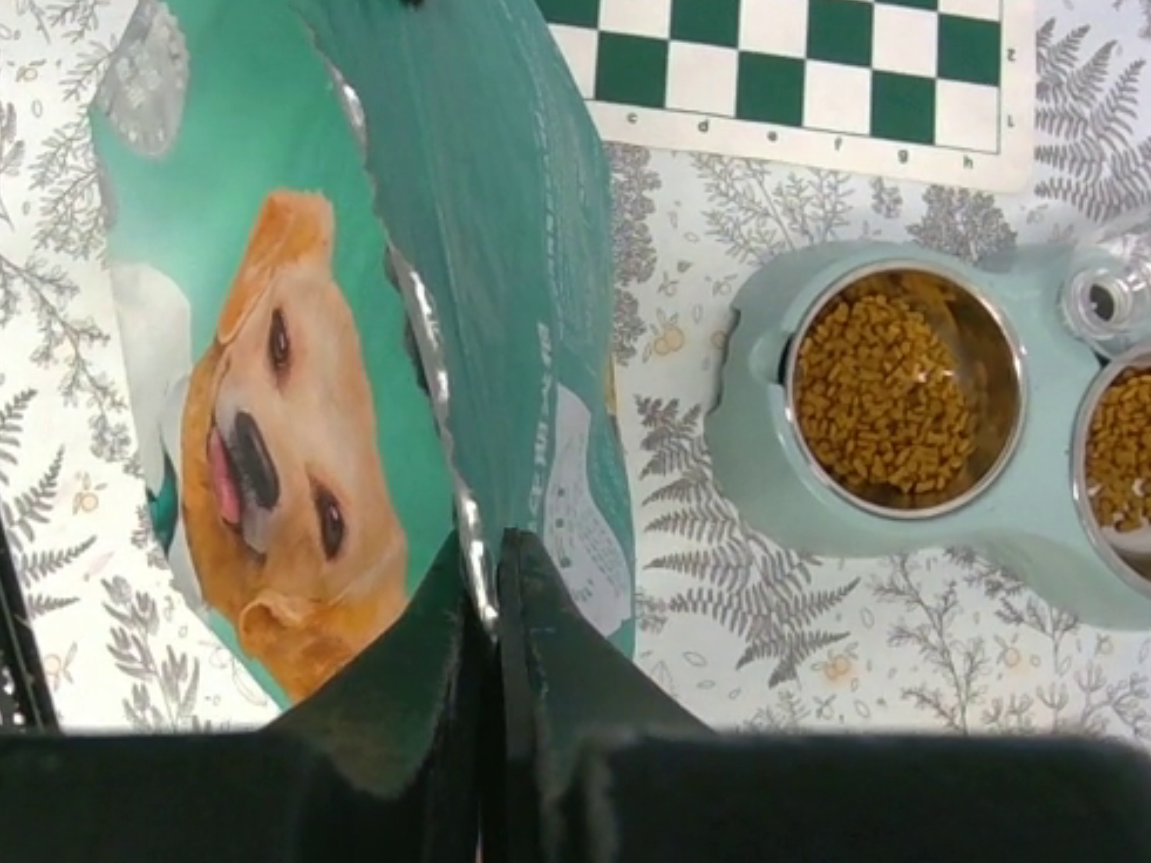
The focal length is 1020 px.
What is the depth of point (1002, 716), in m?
0.514
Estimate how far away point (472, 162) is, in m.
0.141
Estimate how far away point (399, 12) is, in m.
0.136
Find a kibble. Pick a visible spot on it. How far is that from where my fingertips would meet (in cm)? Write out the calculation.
Where the fingertips would meet: pixel (496, 551), depth ≈ 14.9 cm
Kibble: pixel (882, 397), depth ≈ 48.8 cm
Ahead = object depth − fingertip depth = 48.8 − 14.9 = 33.9 cm
Right of the fingertips ≈ 18.4 cm
Down from the fingertips ≈ -3.2 cm
Total distance = √(ahead² + right² + down²) = √(33.9² + 18.4² + (-3.2)²) = 38.7 cm
